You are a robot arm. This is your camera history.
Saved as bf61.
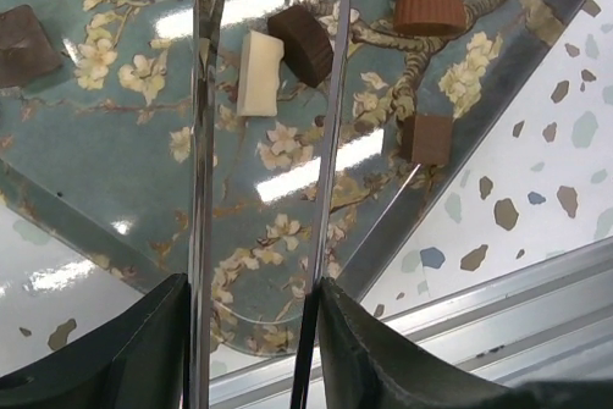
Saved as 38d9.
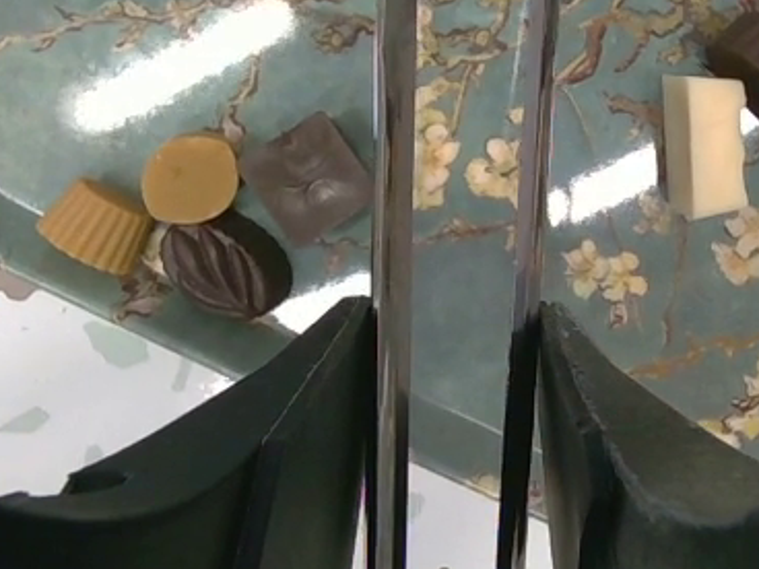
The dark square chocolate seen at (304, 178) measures 2.6 cm across.
